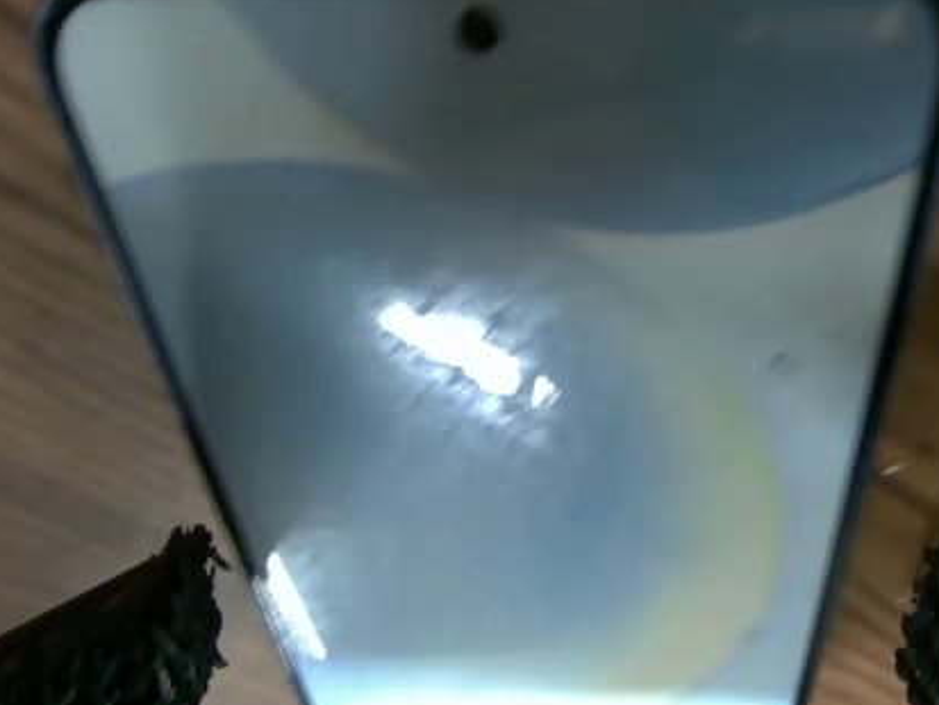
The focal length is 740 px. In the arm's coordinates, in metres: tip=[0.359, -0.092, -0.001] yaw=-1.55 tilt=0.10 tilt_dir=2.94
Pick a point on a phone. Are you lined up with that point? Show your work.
Phone: pixel (512, 194)
Where the gripper would land: (565, 592)
Gap right in the picture ≈ -0.005 m
Gap up in the picture ≈ 0.054 m
Picture right, in the arm's axes = (cos(yaw), sin(yaw)) = (cos(-1.55), sin(-1.55)) = (0.021, -1.000)
Picture up, in the arm's axes = (-sin(yaw), cos(yaw)) = (1.000, 0.021)
Move = gap right × picture right + gap up × picture up = -0.005 × (0.021, -1.000) + 0.054 × (1.000, 0.021) = (0.054, 0.006) m
New position = tip + move = (0.359, -0.092) + (0.054, 0.006) = (0.413, -0.086) m
Distance to move = √(0.054² + 0.006²) = 0.054 m
Lined up (within 0.02 m)? 0.054 ≥ 0.02, so no
